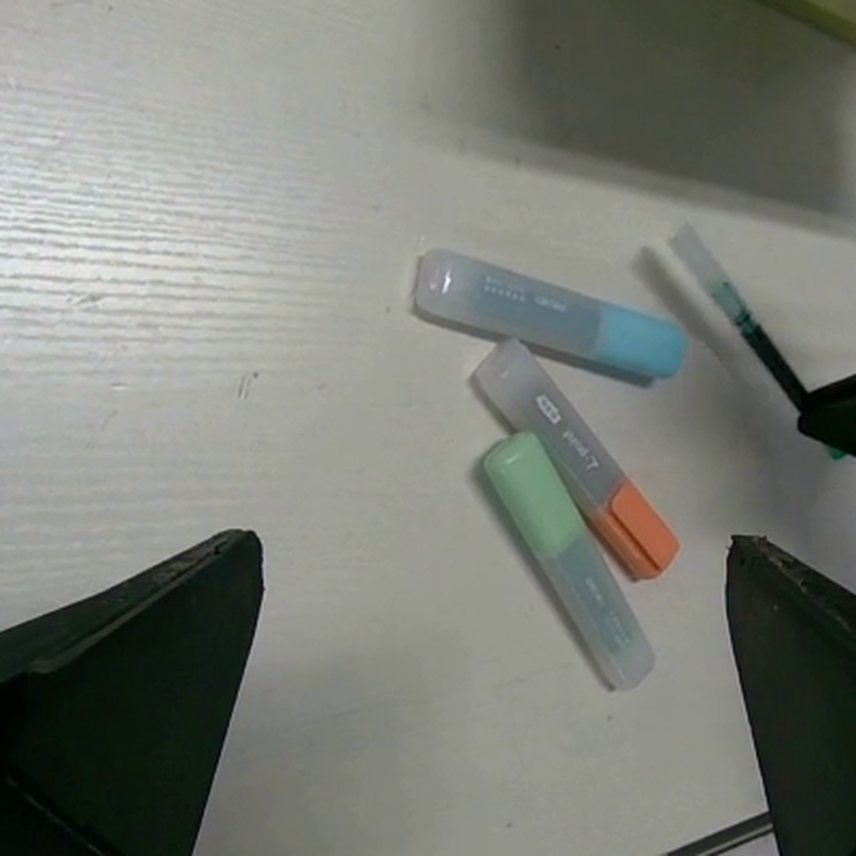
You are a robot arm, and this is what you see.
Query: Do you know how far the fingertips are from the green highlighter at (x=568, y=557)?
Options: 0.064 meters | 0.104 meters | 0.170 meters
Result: 0.170 meters
